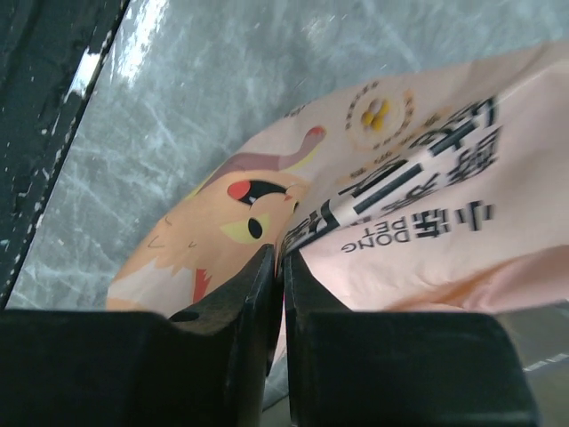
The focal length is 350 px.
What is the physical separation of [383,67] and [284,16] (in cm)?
9.1

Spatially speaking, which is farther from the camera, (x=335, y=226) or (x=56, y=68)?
(x=56, y=68)

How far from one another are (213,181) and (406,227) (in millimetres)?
107

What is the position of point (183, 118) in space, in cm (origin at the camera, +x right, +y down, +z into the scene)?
(-7.8, -6.7, 25.2)

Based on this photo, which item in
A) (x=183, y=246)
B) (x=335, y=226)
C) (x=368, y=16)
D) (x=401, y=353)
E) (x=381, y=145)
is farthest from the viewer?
(x=368, y=16)

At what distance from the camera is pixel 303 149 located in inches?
7.09

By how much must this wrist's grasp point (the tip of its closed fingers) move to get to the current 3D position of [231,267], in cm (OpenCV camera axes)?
(-2.4, 0.9, 2.1)

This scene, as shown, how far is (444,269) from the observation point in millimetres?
161

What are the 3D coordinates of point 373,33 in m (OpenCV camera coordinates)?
(0.067, -0.144, 0.280)

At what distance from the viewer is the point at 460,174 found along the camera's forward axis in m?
0.130

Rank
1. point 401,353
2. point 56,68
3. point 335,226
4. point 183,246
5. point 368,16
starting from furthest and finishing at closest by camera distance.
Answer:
point 368,16, point 56,68, point 183,246, point 335,226, point 401,353

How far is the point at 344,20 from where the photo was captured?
0.271 m

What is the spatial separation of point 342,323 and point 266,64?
0.258 metres

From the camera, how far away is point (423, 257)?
0.527 feet

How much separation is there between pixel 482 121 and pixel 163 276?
6.18 inches

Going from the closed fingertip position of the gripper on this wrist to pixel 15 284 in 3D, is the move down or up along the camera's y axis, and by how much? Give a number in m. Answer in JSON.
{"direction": "down", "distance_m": 0.032}

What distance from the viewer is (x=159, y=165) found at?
25.3 centimetres

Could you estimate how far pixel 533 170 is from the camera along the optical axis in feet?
0.430

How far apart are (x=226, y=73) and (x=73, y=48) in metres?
0.099

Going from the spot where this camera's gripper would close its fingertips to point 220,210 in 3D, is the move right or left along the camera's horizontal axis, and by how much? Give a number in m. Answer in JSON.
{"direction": "left", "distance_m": 0.033}

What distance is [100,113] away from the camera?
236 millimetres

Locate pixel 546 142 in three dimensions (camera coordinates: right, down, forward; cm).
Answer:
(9.2, -2.5, 12.4)

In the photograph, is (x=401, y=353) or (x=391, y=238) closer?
(x=401, y=353)

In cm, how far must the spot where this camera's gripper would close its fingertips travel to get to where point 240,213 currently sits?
4.3

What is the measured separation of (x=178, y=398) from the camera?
0.045 metres

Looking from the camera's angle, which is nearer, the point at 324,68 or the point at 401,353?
the point at 401,353
